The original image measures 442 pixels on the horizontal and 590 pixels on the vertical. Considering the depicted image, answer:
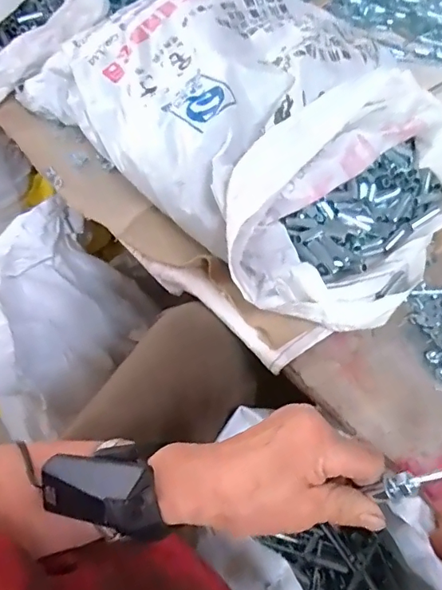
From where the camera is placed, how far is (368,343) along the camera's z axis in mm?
502

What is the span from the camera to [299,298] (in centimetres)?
49.0

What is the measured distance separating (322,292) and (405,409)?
137 mm

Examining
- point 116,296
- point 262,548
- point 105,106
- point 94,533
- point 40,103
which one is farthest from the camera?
point 116,296

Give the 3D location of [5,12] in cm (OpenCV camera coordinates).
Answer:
(-33.8, -44.6, 80.3)

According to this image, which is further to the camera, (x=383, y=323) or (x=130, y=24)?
(x=130, y=24)

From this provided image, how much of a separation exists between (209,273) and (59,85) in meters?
0.388

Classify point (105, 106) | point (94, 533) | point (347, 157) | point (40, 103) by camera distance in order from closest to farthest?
point (94, 533) → point (347, 157) → point (105, 106) → point (40, 103)

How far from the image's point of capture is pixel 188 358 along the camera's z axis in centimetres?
51.2

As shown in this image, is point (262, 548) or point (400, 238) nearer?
point (262, 548)

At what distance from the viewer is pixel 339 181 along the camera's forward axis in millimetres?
555

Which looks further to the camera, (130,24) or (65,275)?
(65,275)

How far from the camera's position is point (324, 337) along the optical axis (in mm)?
503

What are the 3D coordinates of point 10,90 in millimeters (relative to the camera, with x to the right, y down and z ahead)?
(-307, -300, 745)

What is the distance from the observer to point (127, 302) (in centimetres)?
80.7

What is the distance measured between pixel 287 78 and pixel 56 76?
0.340 metres

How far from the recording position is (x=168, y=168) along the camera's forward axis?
555 mm

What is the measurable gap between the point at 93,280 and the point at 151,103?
317 mm

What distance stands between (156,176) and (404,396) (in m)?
0.355

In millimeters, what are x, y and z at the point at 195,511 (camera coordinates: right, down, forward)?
(-15, 130, 294)

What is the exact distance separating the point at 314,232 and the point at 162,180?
0.599 feet

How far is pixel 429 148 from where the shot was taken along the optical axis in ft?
1.961

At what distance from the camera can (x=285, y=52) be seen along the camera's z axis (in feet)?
1.964
